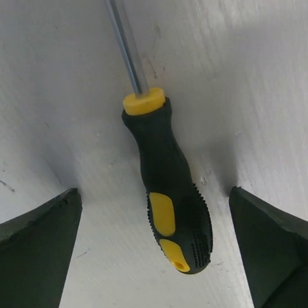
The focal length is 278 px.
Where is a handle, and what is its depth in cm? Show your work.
Position in the image: (172, 192)
Edges: (146, 190), (191, 175)
Size in pixels = √((191 − 146)² + (190 − 175)²) = 47 px
Physical size ≈ 2.2 cm
Depth = focal length × physical size / size in pixels = 278 × 2.2 / 47 = 13.0 cm
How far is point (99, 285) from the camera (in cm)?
20.2
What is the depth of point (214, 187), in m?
0.150
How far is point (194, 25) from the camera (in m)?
0.104
